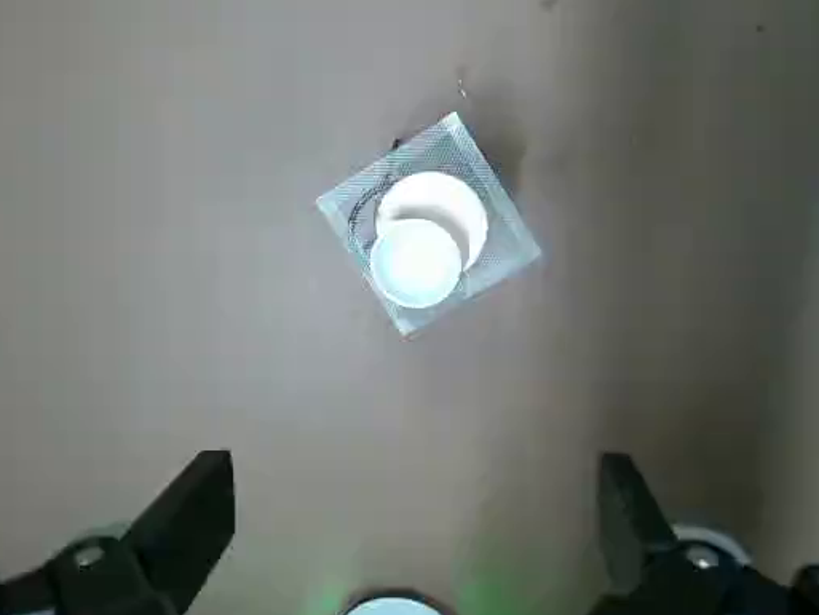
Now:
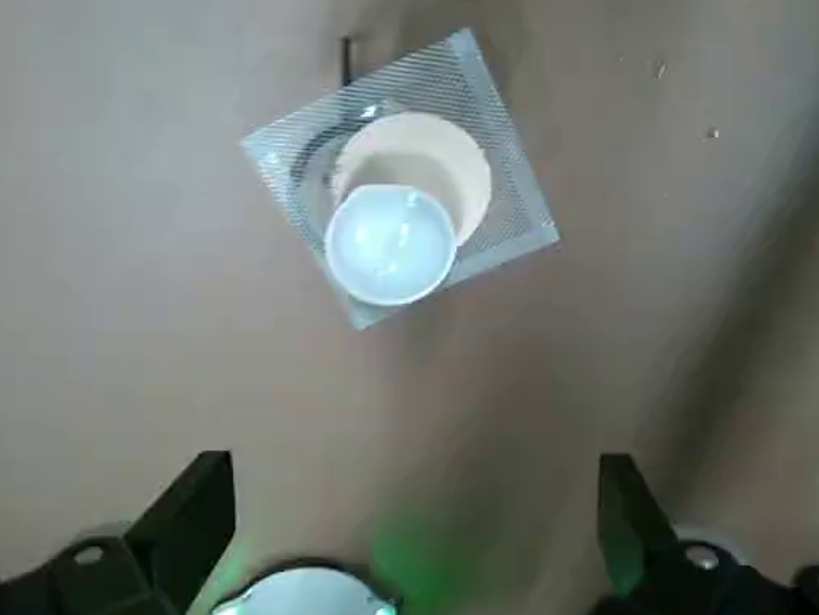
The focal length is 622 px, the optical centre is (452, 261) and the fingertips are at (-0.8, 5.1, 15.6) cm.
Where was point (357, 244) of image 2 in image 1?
[392, 262]
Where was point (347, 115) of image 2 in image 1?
[383, 178]
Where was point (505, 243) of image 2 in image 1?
[502, 263]
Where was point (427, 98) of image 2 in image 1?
[434, 161]
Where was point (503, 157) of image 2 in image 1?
[492, 198]
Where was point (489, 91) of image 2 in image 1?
[476, 153]
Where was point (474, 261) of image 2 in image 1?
[481, 278]
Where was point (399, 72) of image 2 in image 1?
[415, 146]
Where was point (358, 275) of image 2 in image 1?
[394, 285]
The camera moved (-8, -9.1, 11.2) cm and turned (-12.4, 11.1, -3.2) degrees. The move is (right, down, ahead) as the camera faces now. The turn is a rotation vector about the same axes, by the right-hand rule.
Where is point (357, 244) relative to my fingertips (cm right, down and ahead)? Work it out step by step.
In image 1: (392, 262)
Lens distortion: small
Corrected for the turn = (392, 262) rotated by (12.4, -11.1, 3.2) degrees = (267, 115)
Shift in y = 115 - 244 = -129 px
Pixels from centre = 115 - 261 = -146 px
Depth = (focal length × move down - pixels from centre × move ahead) / shift = (622 × (-9.1) - (-146) × 11.2) / (-129) = (-5660.2 - (-1635.2)) / (-129) = -4025 / (-129) = 31.2 cm
Right of the camera = (x - centre x) × depth / focal length = (357 - 452) × 31.2 / 622 = -4.8 cm
Down from the camera = (y - centre y) × depth / focal length = (244 - 261) × 31.2 / 622 = -0.9 cm
Offset = (right, down, depth) - fingertips = (-4.8, -0.9, 31.2) - (-0.8, 5.1, 15.6) = (-4.0, -6.0, 15.6) cm
Would the fingertips close on that exact spot? no
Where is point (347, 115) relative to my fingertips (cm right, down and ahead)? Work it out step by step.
In image 1: (383, 178)
Lens distortion: small
Corrected for the turn = (383, 178) rotated by (12.4, -11.1, 3.2) degrees = (258, 20)
Shift in y = 20 - 115 = -95 px
Pixels from centre = 20 - 261 = -241 px
Depth = (focal length × move down - pixels from centre × move ahead) / shift = (622 × (-9.1) - (-241) × 11.2) / (-95) = (-5660.2 - (-2699.2)) / (-95) = -2961 / (-95) = 31.2 cm
Right of the camera = (x - centre x) × depth / focal length = (347 - 452) × 31.2 / 622 = -5.3 cm
Down from the camera = (y - centre y) × depth / focal length = (115 - 261) × 31.2 / 622 = -7.3 cm
Offset = (right, down, depth) - fingertips = (-5.3, -7.3, 31.2) - (-0.8, 5.1, 15.6) = (-4.5, -12.4, 15.6) cm
Would the fingertips close on that exact spot? no
